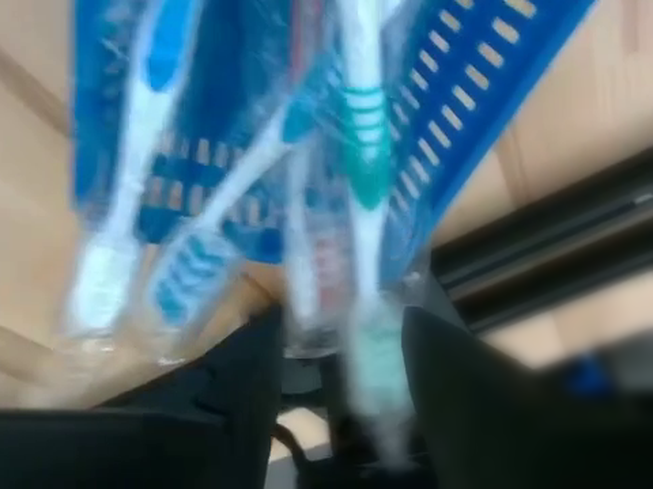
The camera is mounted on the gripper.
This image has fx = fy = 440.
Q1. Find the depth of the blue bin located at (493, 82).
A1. 13.1 centimetres

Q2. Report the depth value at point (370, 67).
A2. 11.4 centimetres

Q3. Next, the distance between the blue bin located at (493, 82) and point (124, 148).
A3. 10.8 centimetres

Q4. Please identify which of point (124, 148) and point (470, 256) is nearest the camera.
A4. Point (124, 148)

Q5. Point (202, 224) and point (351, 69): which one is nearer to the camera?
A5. Point (351, 69)

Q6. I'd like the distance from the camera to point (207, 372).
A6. 6.8 centimetres

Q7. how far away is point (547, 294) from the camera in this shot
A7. 26.5 centimetres

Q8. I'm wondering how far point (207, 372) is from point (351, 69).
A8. 8.3 centimetres

